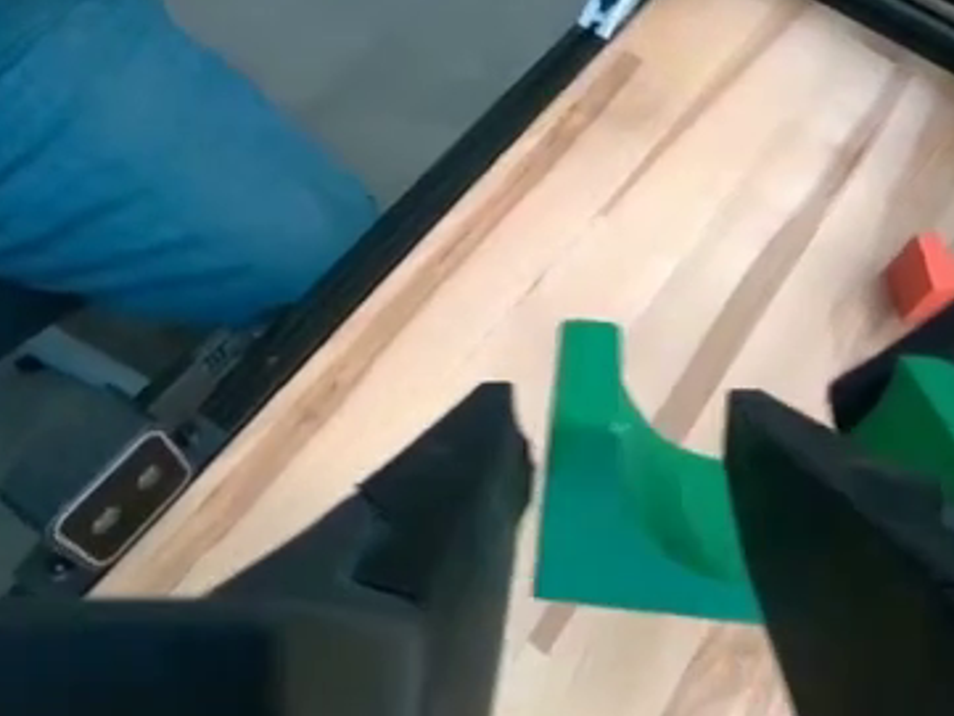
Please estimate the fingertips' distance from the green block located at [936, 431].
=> 4.1 cm
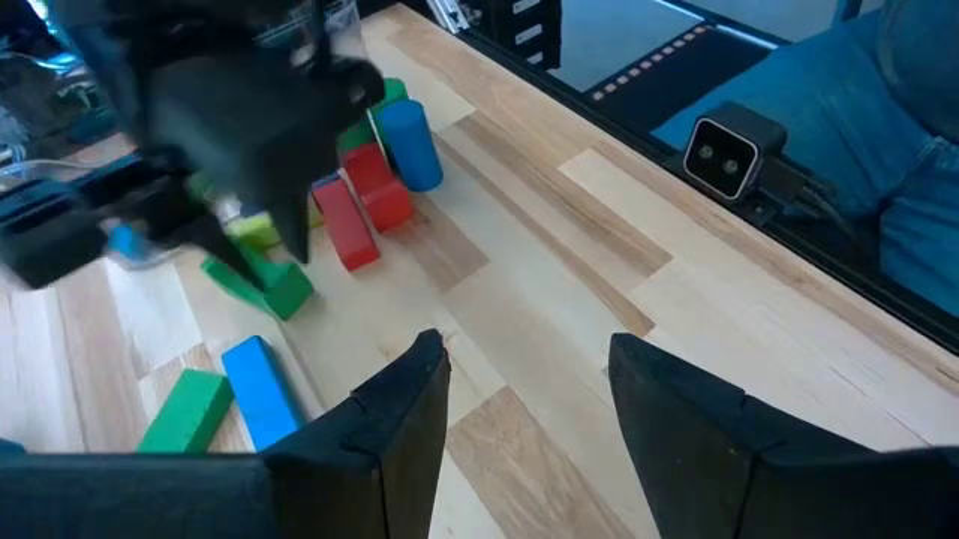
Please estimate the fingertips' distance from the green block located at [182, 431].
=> 23.5 cm
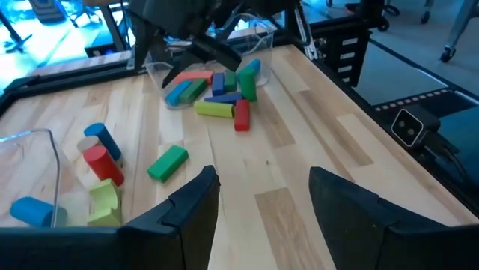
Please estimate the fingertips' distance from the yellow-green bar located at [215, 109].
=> 34.5 cm
